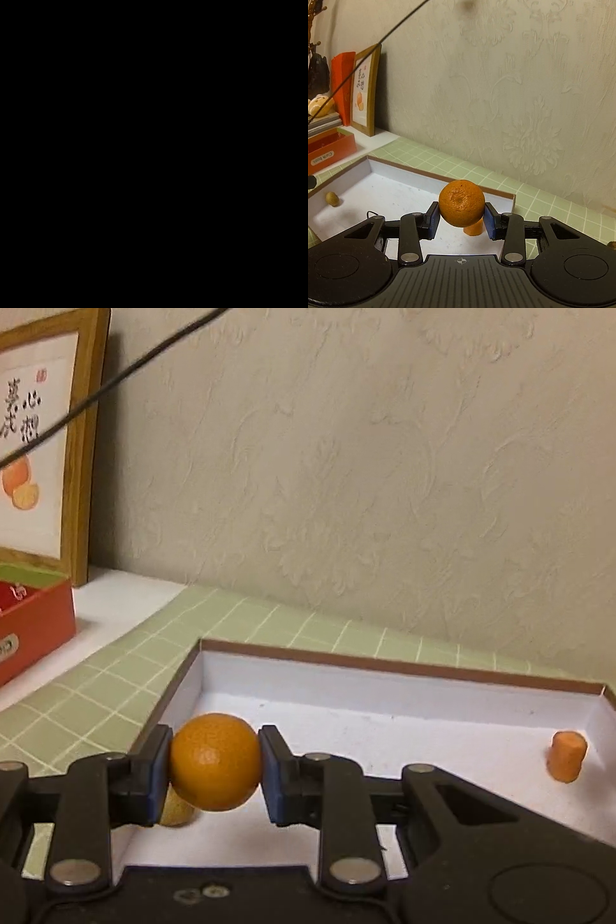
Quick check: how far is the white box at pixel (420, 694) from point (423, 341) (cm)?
32.5 centimeters
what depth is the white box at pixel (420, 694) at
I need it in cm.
34.3 centimeters
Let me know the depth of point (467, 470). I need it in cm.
43.3 centimeters
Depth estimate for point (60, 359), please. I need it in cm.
45.5 centimeters
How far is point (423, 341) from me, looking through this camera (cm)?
39.7 centimeters
